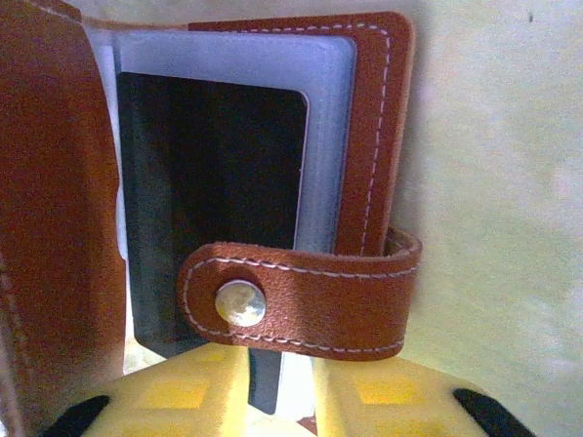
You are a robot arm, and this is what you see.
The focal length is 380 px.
(1) Suppose the card holder seen at (35, 214) gets flicked horizontally so it crosses the whole picture before leaving. Does it go right or left?
Solution: Right
(2) Cutting the photo along a vertical line between the dark credit card seen at (212, 184) and the snap strap seen at (300, 296), which half, right or left, would the snap strap seen at (300, 296) end up in?
Solution: Right
(3) Drawing a vertical divider line midway between the snap strap seen at (300, 296) and the dark credit card seen at (212, 184), which side of it is the dark credit card seen at (212, 184) on, right or left?
Solution: Left
